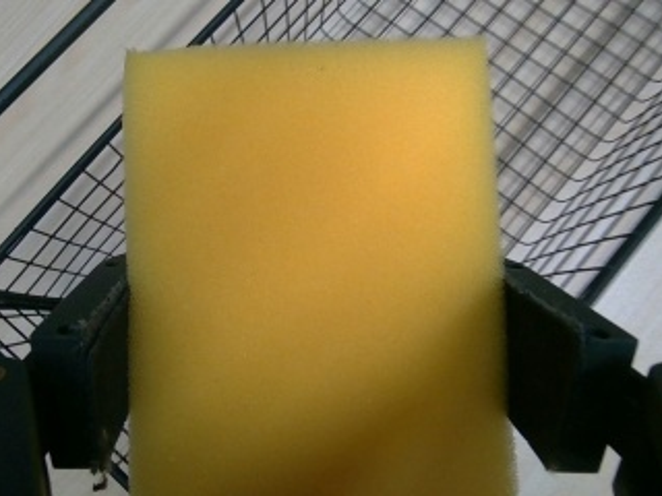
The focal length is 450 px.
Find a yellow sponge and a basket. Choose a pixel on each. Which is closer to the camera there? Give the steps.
Yellow sponge: pixel (317, 346), depth: about 7.9 cm
Basket: pixel (596, 63), depth: about 22.0 cm
Depths: 7.9 < 22.0
Closer to the camera: yellow sponge
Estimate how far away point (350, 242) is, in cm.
8.0
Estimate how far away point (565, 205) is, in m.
0.211
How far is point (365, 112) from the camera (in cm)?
8.0
